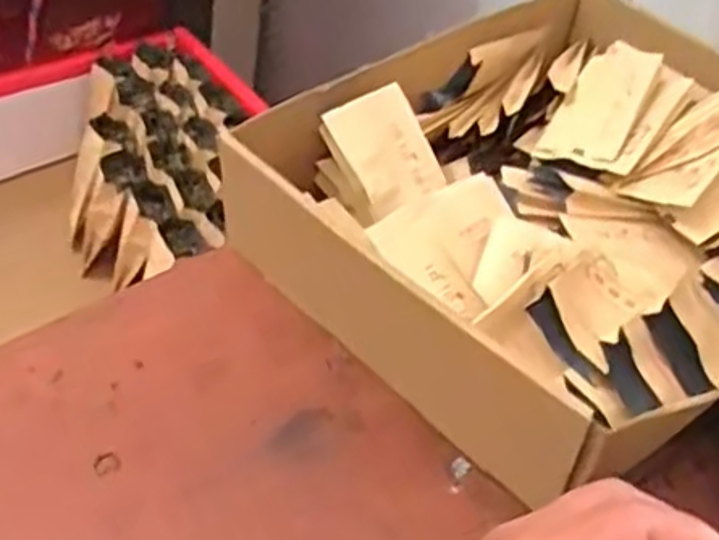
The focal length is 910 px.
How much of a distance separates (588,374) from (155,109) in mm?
481

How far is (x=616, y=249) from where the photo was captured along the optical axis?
20.30 inches

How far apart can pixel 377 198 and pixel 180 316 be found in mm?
133

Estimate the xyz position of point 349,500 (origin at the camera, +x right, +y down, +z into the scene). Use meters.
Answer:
(-0.005, 0.115, 0.451)

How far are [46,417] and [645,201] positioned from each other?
354mm

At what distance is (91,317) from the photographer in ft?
1.741

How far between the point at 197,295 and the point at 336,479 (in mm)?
149

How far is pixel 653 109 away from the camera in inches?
22.86

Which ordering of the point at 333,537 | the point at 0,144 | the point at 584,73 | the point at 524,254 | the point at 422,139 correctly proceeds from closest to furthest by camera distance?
the point at 333,537, the point at 524,254, the point at 422,139, the point at 584,73, the point at 0,144

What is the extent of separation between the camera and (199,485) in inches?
17.79

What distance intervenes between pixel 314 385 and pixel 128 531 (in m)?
0.121

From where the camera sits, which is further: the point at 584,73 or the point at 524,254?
the point at 584,73

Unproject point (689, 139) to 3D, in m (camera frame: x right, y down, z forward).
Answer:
(0.202, -0.080, 0.557)

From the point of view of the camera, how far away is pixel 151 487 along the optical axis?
1.468 ft

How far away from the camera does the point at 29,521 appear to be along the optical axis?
43.1cm

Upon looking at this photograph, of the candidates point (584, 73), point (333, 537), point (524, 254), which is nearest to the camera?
point (333, 537)

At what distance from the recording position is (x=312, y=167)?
1.882ft

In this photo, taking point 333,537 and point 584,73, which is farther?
point 584,73

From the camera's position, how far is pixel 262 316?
0.528 metres

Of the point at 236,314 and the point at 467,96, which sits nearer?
the point at 236,314

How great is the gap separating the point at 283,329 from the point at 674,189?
0.802 ft

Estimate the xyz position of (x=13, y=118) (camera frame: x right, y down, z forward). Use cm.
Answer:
(-28.8, -12.5, 79.3)

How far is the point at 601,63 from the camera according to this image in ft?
2.037
